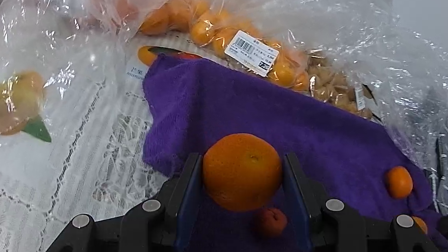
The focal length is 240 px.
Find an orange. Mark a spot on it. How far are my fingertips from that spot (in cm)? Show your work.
Where the fingertips would meet: pixel (242, 161), depth ≈ 13.1 cm
Orange: pixel (240, 166), depth ≈ 10.6 cm
Ahead = object depth - fingertip depth = 10.6 - 13.1 = -2.5 cm
Right of the fingertips ≈ -0.1 cm
Down from the fingertips ≈ -0.4 cm
Total distance = √(ahead² + right² + down²) = √((-2.5)² + (-0.1)² + (-0.4)²) = 2.5 cm
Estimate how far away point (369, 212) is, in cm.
21.3
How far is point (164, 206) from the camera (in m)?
0.077
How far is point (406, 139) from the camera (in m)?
0.292
